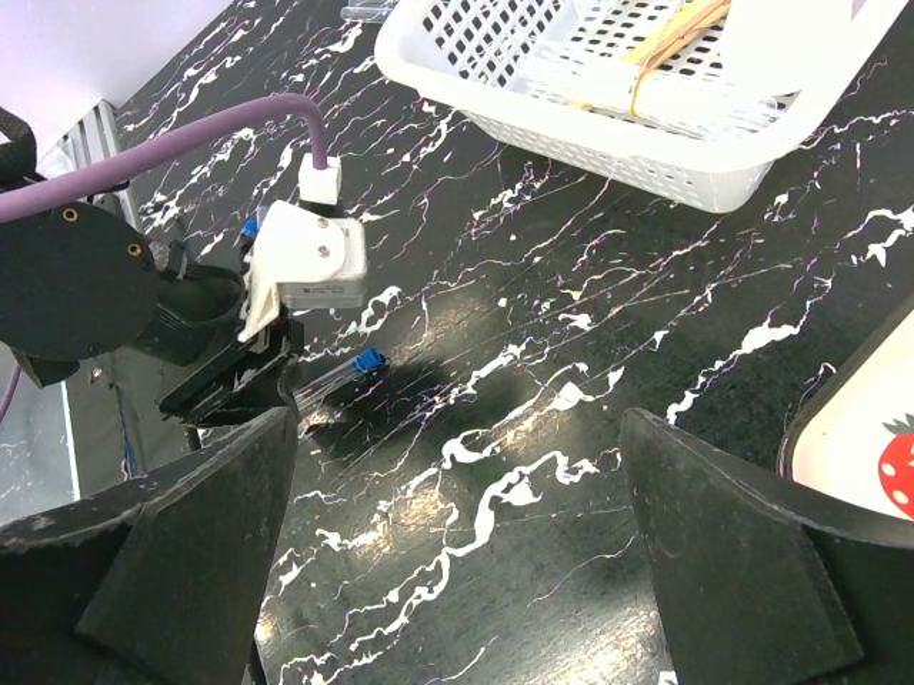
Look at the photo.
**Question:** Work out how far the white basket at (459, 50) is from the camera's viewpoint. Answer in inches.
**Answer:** around 14.9 inches

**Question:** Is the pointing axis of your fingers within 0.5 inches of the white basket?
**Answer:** no

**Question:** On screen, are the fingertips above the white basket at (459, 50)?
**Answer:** no

